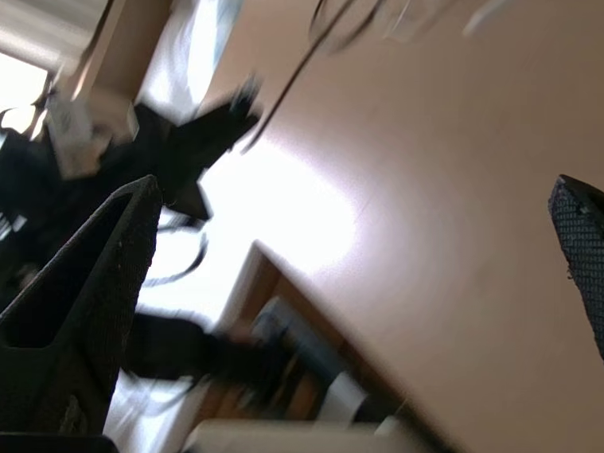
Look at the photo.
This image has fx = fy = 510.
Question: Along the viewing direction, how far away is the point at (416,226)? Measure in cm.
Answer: 55.0 centimeters

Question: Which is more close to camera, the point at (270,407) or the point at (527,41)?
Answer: The point at (527,41)

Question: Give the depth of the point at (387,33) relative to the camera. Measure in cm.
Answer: 68.1 centimeters

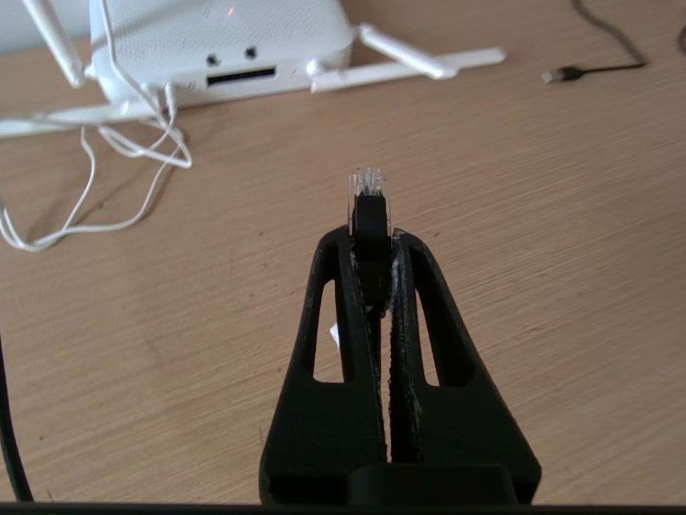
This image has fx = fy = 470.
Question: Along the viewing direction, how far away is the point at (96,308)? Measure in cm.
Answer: 29.8 centimeters

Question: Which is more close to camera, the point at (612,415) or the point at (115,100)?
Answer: The point at (612,415)

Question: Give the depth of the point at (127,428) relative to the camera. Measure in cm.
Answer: 26.8 centimeters

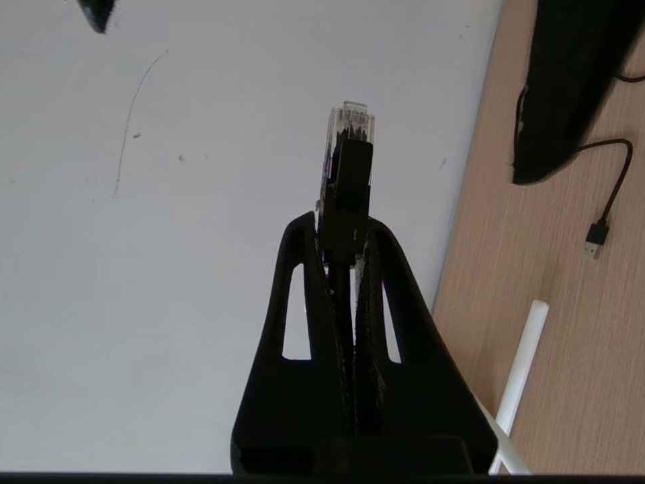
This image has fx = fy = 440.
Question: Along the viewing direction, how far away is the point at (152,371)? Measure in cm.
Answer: 42.8 centimeters

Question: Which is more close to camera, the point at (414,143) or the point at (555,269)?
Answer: The point at (555,269)

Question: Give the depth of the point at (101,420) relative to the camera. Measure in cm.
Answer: 41.1 centimeters

